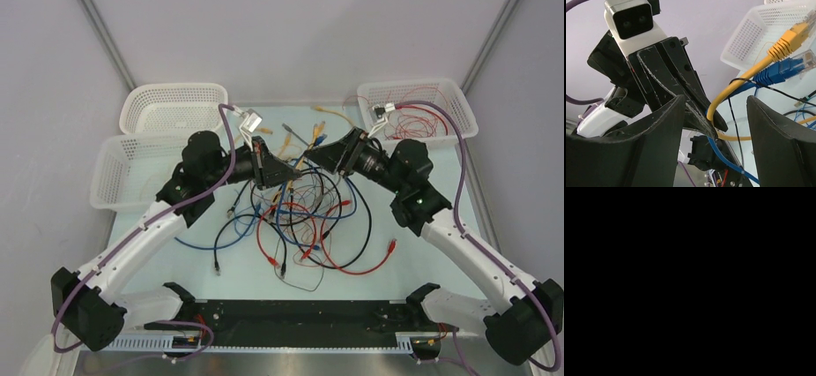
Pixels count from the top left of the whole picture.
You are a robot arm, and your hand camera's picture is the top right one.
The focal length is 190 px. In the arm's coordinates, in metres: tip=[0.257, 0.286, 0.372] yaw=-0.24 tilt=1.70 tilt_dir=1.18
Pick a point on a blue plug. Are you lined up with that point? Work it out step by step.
Blue plug: pixel (791, 67)
Where the gripper would land, going straight down: (717, 99)
Error right in the picture ~ 0.059 m
Error up in the picture ~ -0.011 m (measured parallel to the ground, though from here the point appears above the landing spot)
Picture right, in the arm's axes = (cos(yaw), sin(yaw)) = (cos(-0.24), sin(-0.24)) = (0.971, -0.238)
Picture up, in the arm's axes = (-sin(yaw), cos(yaw)) = (0.238, 0.971)
Move = error right * picture right + error up * picture up = 0.059 * (0.971, -0.238) + (-0.011) * (0.238, 0.971) = (0.055, -0.025) m
New position = tip + move = (0.257, 0.286) + (0.055, -0.025) = (0.312, 0.261) m
Length of the move = sqrt(0.055**2 + (-0.025)**2) = 0.060 m
Lined up (within 0.02 m)? 0.060 >= 0.02, so no
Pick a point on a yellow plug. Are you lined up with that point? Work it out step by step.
Yellow plug: pixel (795, 34)
Where the gripper would land, going straight down: (717, 99)
Error right in the picture ~ 0.074 m
Error up in the picture ~ 0.004 m
Picture right, in the arm's axes = (cos(yaw), sin(yaw)) = (cos(-0.24), sin(-0.24)) = (0.971, -0.238)
Picture up, in the arm's axes = (-sin(yaw), cos(yaw)) = (0.238, 0.971)
Move = error right * picture right + error up * picture up = 0.074 * (0.971, -0.238) + 0.004 * (0.238, 0.971) = (0.073, -0.014) m
New position = tip + move = (0.257, 0.286) + (0.073, -0.014) = (0.330, 0.272) m
Length of the move = sqrt(0.073**2 + (-0.014)**2) = 0.074 m
Lined up (within 0.02 m)? 0.074 >= 0.02, so no
